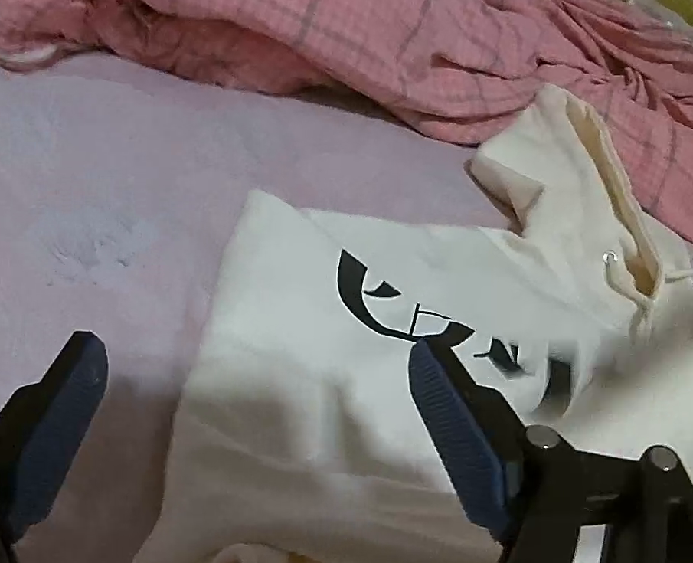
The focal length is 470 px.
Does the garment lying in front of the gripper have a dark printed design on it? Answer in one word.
Yes
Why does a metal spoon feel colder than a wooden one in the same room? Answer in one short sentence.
Metal conducts heat away from your hand faster than wood does.
How far back from the lens is the crumpled pink checked duvet @ 334,8? No need to be exact.
The depth is 36 centimeters.
How far from the camera would you say the cream hoodie @ 318,437 is? No need to be exact.
That's 18 centimeters.
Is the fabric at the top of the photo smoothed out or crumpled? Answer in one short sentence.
It is crumpled.
From where this photo was taken, how far away is the point at 266,423? No need to be exact.
It's 17 centimeters away.
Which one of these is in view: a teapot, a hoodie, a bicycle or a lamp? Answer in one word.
Hoodie
Camera distance of the point at 511,457? No need to be exact.
Close to 8 centimeters.
